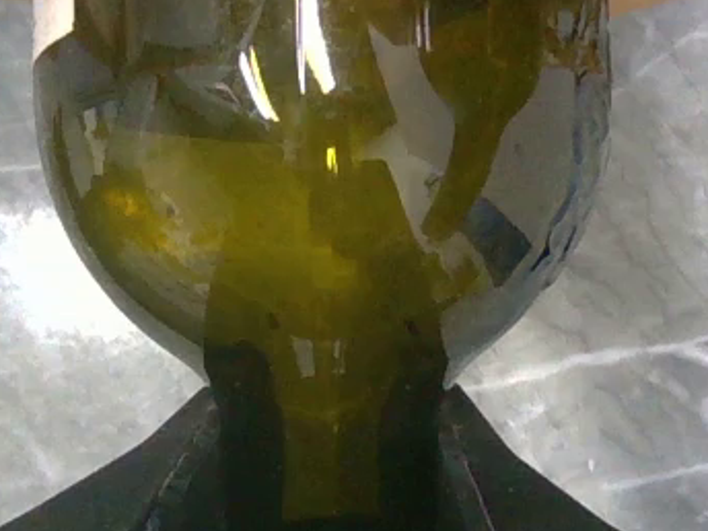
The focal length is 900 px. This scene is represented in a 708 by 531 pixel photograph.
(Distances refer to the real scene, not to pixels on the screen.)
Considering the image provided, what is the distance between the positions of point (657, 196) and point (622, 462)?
0.063 metres

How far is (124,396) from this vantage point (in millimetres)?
210

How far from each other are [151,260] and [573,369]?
0.130 meters

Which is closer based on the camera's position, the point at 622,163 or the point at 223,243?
the point at 223,243

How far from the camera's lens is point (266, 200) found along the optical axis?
0.322 ft

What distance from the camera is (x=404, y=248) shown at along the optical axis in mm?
101

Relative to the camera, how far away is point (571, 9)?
4.16 inches

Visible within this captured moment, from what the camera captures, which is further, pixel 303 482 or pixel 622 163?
pixel 622 163

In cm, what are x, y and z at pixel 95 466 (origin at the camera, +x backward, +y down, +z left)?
(-21.0, 4.7, 6.1)

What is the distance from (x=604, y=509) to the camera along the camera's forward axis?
0.678 ft

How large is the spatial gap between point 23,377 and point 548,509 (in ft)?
0.515

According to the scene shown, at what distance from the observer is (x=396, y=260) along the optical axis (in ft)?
0.332

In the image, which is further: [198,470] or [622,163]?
[622,163]

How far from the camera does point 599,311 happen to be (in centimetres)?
20.9

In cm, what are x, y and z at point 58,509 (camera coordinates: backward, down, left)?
(-9.0, 2.5, 3.0)

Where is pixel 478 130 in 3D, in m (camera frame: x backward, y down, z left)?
(-0.100, -0.015, -0.014)

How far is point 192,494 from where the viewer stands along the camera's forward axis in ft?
0.330

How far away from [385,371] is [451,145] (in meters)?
0.028

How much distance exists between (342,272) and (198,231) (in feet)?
0.055

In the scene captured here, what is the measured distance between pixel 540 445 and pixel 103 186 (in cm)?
13.6

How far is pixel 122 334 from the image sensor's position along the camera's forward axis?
211 mm
